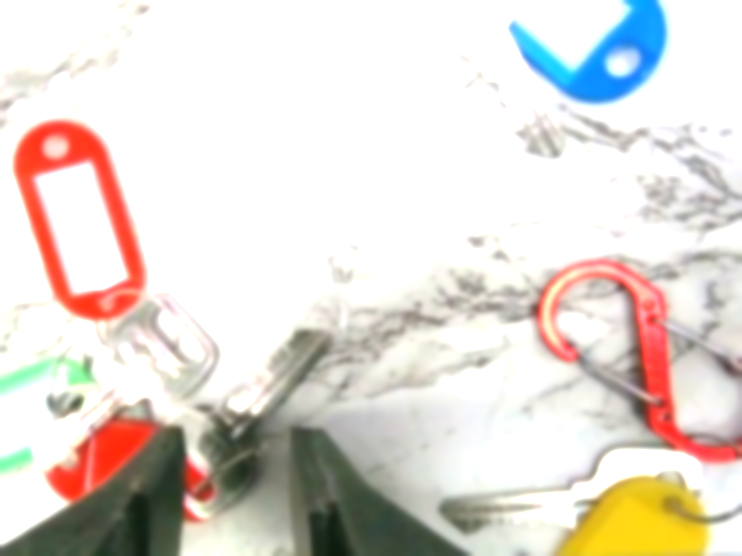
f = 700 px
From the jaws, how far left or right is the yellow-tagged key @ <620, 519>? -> Right 3.2 inches.
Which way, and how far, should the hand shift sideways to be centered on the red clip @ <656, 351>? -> Right 3.3 inches.
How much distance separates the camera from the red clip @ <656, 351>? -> 5.5 inches.
